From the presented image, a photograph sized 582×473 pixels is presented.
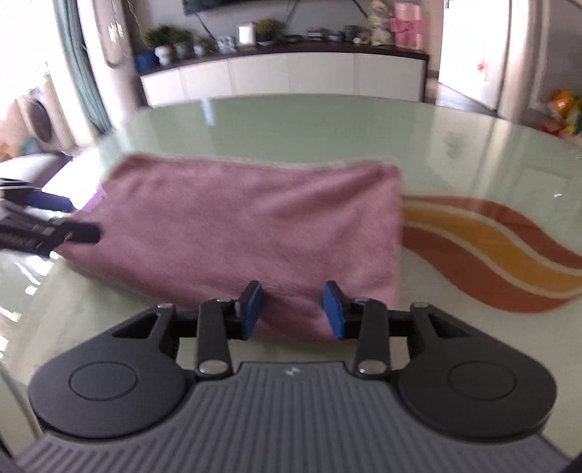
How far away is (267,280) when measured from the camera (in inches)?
6.03

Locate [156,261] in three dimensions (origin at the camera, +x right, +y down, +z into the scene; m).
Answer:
(-0.107, 0.024, 0.191)

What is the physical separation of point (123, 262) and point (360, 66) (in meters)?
1.51

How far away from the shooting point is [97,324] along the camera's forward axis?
0.17m

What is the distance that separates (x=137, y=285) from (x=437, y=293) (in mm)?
232

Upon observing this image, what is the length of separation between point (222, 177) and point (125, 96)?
229.8 cm

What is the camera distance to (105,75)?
5.159 ft

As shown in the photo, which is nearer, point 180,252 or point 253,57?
point 180,252

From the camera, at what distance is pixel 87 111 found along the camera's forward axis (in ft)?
5.74

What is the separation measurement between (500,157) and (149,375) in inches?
17.65

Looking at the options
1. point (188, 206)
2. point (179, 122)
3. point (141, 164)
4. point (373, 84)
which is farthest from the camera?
point (373, 84)

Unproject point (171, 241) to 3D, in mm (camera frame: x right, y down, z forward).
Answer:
(-101, 9, 207)

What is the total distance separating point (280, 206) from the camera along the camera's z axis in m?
0.22

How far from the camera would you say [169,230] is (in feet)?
0.70

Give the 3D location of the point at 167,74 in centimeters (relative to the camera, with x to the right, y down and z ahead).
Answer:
(-94.2, -115.7, 160.9)

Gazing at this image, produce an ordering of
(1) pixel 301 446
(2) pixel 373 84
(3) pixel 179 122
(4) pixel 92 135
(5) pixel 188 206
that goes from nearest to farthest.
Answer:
(1) pixel 301 446 < (5) pixel 188 206 < (3) pixel 179 122 < (2) pixel 373 84 < (4) pixel 92 135

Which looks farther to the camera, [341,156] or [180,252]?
[341,156]

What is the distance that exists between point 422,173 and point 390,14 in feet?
5.09

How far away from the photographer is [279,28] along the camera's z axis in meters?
1.49

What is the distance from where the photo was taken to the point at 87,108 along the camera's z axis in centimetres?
173.4

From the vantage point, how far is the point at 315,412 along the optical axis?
4.7 centimetres

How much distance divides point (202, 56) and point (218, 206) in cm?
194.4

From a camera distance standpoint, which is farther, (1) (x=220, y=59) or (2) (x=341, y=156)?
(1) (x=220, y=59)
